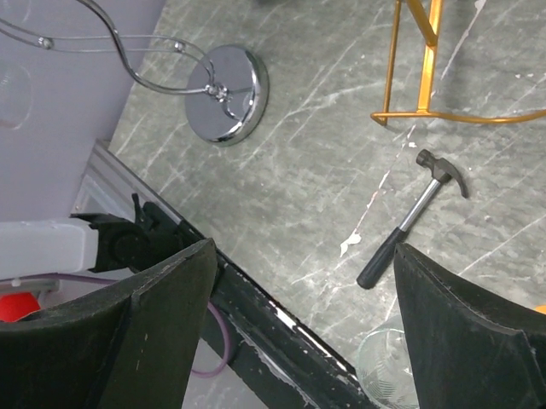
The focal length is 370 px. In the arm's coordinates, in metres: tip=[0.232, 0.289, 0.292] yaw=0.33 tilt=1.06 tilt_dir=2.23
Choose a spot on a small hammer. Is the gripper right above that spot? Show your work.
Small hammer: at (444, 172)
Where the gripper would land: (447, 242)
Gap right in the image ~ 0.003 m
Gap up in the image ~ 0.072 m
Image right, in the arm's axes = (cos(yaw), sin(yaw)) = (cos(0.33), sin(0.33)) = (0.946, 0.324)
Image up, in the arm's axes = (-sin(yaw), cos(yaw)) = (-0.324, 0.946)
Move = gap right * image right + gap up * image up = 0.003 * (0.946, 0.324) + 0.072 * (-0.324, 0.946) = (-0.020, 0.069) m
Goal = tip + move = (0.232, 0.289) + (-0.020, 0.069) = (0.212, 0.358) m
Distance to move = sqrt((-0.020)**2 + 0.069**2) = 0.072 m
Lined up (within 0.02 m)? 0.072 >= 0.02, so no
